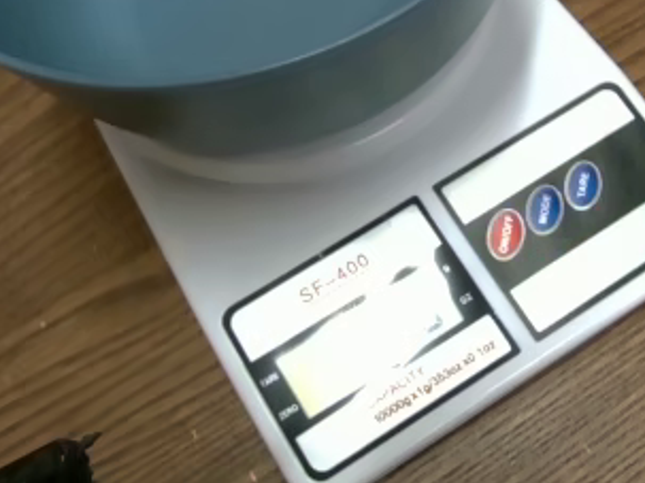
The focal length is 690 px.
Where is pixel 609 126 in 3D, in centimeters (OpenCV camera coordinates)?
(8.9, -3.6, 20.4)

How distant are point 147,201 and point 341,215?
2.40 inches

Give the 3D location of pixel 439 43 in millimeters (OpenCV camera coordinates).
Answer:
(28, -47, 162)

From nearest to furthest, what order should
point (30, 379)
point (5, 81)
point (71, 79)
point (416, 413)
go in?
1. point (71, 79)
2. point (416, 413)
3. point (30, 379)
4. point (5, 81)

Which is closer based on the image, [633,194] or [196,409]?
[633,194]

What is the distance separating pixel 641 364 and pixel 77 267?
18.6cm

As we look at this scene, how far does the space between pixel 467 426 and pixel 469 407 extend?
14 millimetres

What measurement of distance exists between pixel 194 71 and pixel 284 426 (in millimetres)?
110

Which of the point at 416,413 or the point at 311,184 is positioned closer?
the point at 416,413

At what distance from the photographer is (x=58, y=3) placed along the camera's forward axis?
8.74 inches

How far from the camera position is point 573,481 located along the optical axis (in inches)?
7.43

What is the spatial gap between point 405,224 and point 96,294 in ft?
0.351

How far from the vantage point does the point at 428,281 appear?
20.0 cm

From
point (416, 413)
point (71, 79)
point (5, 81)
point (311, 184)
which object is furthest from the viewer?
point (5, 81)

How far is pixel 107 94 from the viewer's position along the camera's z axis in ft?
0.483

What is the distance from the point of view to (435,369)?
0.633ft

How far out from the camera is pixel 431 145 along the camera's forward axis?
0.694 ft

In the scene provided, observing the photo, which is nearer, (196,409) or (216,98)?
(216,98)

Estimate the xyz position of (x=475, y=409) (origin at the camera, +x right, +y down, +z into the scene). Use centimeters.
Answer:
(4.3, 4.7, 19.0)

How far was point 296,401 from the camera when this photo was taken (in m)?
0.197

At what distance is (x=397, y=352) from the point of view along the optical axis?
0.196 metres

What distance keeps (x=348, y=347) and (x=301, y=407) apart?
0.021 metres

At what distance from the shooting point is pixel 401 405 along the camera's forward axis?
0.192 metres
